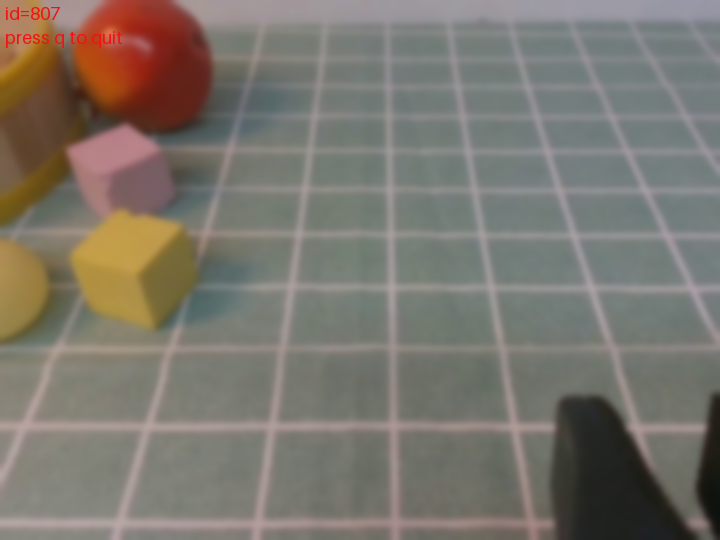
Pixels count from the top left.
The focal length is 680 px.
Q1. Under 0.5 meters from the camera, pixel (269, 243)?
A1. Yes

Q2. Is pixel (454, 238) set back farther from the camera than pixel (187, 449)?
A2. Yes

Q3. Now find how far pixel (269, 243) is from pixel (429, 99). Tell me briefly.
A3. Approximately 0.175 meters.

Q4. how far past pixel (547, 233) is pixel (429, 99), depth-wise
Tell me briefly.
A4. By about 0.107 meters.

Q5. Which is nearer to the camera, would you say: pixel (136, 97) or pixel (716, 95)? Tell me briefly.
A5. Going with pixel (136, 97).

